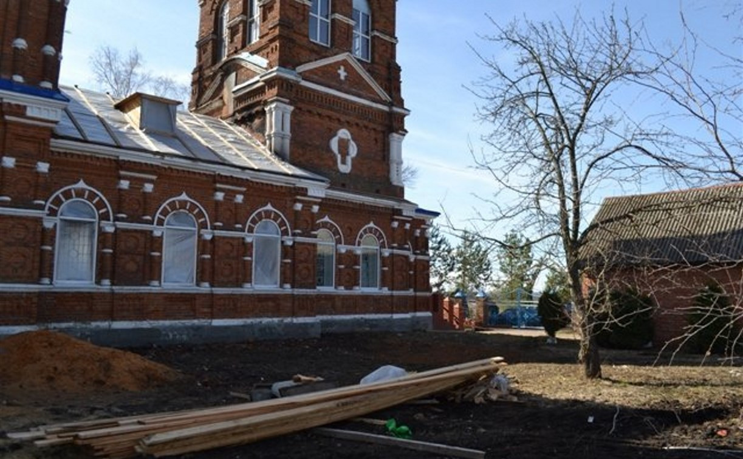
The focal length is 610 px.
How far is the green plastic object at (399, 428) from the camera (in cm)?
792.6
